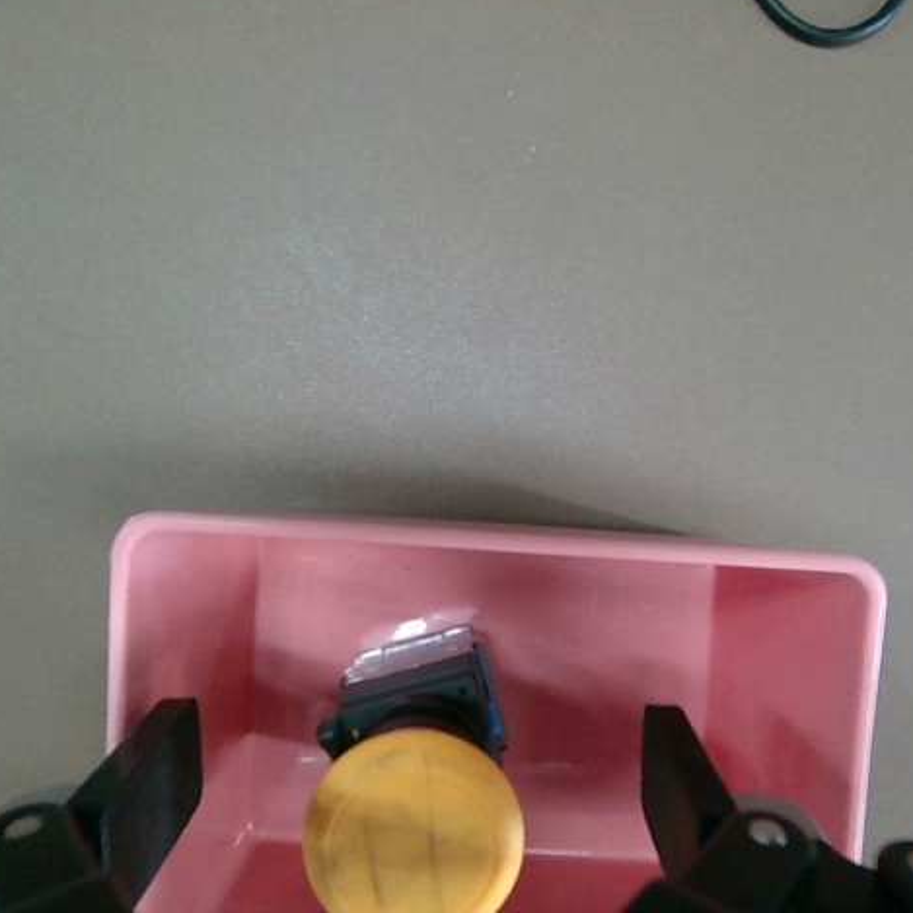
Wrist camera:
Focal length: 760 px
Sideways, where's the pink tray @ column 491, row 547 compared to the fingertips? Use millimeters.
13 millimeters right, more or less.
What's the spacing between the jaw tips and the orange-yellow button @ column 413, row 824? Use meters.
About 0.035 meters.
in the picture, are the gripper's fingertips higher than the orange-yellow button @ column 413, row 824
Yes.
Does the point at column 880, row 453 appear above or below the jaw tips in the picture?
In the picture, the point at column 880, row 453 is above the jaw tips.
